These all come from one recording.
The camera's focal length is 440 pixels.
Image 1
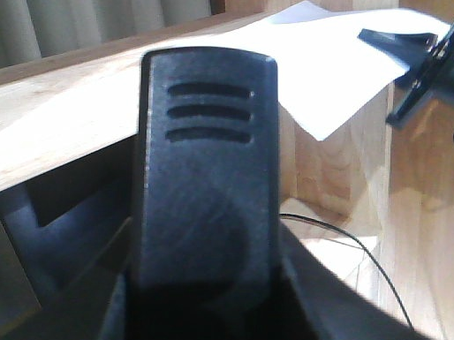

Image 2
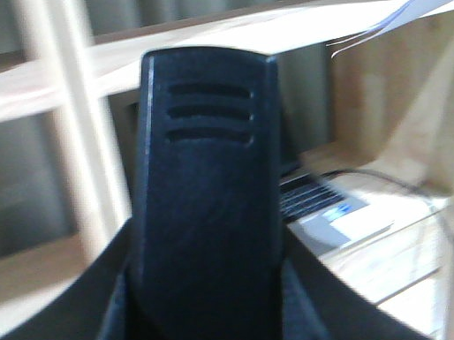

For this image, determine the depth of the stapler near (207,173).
0.093m.
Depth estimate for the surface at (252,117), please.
0.098m.
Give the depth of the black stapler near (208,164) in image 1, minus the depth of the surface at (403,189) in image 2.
-0.722m.
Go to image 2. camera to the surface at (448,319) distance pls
0.917m.
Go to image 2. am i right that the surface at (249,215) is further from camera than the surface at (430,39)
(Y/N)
N.
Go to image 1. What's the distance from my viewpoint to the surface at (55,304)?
0.075m.
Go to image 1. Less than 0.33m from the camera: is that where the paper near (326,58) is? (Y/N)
N.
